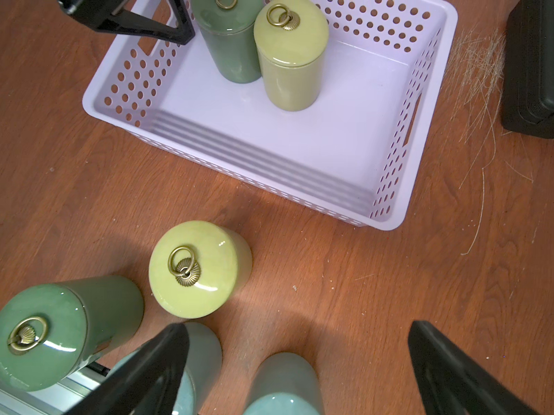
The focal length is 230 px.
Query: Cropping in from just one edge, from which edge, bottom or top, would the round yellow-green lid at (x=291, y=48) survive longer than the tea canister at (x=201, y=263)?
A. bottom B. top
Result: A
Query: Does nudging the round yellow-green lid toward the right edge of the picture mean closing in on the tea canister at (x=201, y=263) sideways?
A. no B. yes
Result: A
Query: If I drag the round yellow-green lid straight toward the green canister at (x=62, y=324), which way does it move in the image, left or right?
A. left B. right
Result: A
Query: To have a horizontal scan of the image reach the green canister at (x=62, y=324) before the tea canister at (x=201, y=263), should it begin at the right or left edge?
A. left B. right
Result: A
